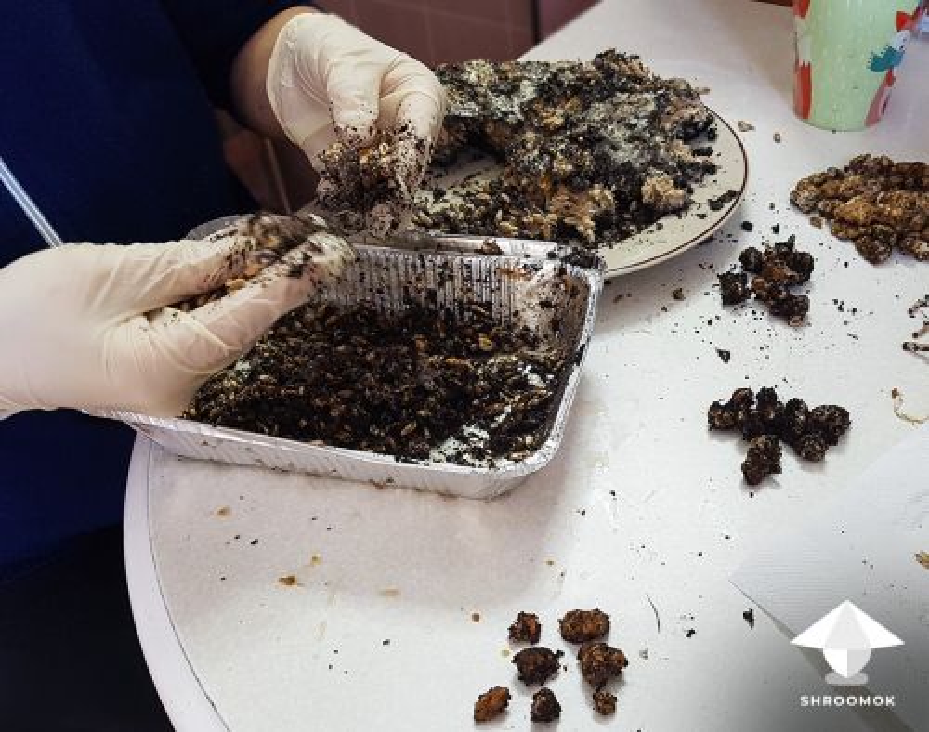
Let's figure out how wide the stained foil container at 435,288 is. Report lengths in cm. 13.2
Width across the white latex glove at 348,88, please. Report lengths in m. 0.090
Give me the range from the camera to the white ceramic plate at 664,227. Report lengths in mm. 589
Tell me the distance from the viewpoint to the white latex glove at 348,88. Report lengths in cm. 55.4
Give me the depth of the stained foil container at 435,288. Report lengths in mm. 570
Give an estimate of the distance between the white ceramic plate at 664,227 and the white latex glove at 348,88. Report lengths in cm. 17.1
